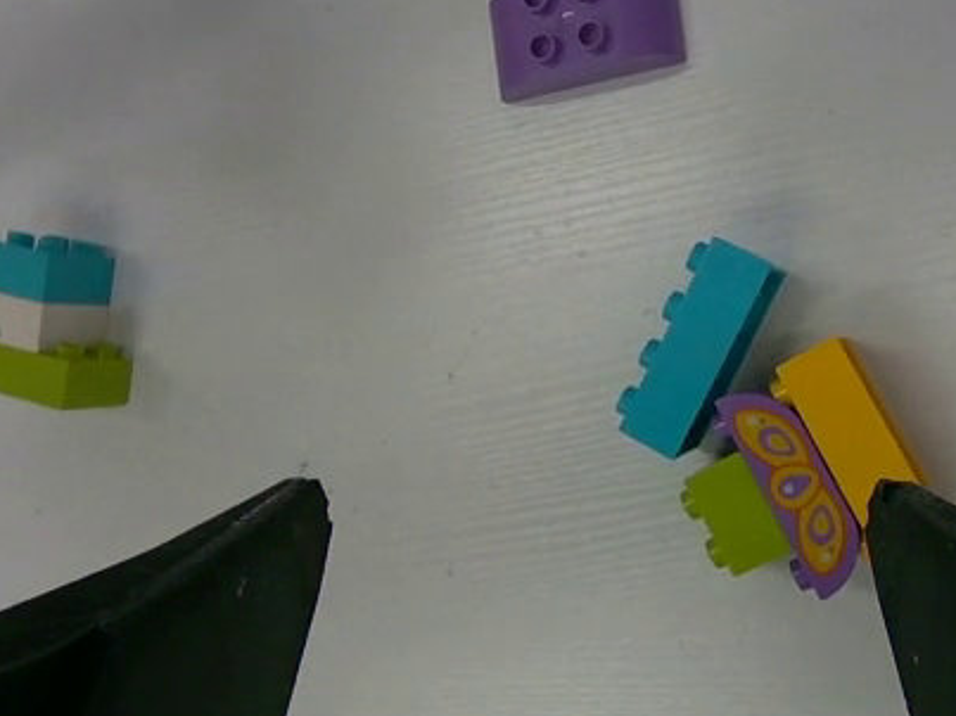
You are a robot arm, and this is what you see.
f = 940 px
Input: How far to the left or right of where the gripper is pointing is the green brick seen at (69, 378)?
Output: Left 19.5 cm.
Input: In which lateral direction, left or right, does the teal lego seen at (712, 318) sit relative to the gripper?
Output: Right.
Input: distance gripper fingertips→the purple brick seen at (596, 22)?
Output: 18.2 cm.
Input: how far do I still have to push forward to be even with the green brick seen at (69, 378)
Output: 14.0 cm.
